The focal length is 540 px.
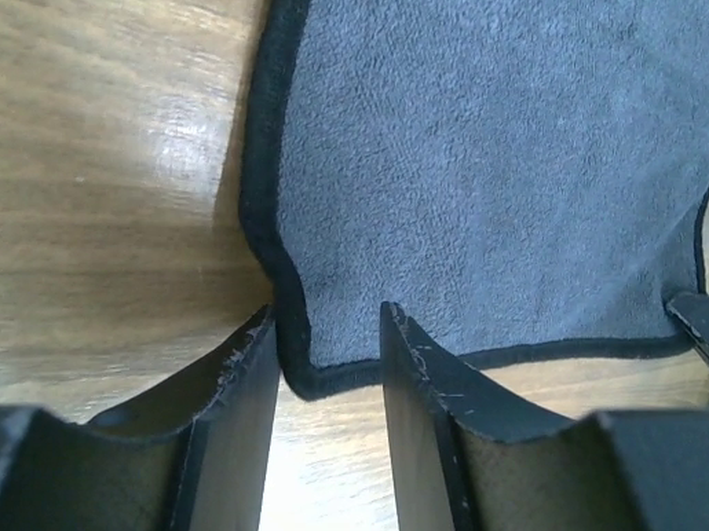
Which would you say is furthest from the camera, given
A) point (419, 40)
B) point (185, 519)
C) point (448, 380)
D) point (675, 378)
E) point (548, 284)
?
point (675, 378)

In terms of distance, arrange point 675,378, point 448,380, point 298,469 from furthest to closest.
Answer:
point 675,378 → point 298,469 → point 448,380

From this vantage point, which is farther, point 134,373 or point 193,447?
point 134,373

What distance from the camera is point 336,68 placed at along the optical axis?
138mm

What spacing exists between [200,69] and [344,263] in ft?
0.227

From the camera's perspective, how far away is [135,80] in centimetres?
11.0

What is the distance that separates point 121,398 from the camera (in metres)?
0.133

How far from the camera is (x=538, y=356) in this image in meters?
0.245

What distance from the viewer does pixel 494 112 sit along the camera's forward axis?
7.04 inches

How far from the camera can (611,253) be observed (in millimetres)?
257

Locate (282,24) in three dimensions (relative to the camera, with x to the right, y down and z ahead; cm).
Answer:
(-1.7, -5.7, 12.4)

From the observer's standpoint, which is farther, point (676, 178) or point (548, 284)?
point (676, 178)

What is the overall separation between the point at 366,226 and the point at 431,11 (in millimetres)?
63

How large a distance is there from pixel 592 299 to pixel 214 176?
19.8 centimetres

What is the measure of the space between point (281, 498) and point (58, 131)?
13.5 centimetres

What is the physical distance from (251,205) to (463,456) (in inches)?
3.64

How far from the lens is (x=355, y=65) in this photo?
0.463 ft

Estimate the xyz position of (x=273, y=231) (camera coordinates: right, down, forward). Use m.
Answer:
(-0.022, -0.009, 0.142)

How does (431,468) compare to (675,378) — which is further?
(675,378)

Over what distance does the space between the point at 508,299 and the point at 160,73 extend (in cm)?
15.8

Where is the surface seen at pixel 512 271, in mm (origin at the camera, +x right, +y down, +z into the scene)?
(62, 2, 214)

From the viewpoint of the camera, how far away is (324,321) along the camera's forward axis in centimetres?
16.3

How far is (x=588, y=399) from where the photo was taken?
1.032 ft
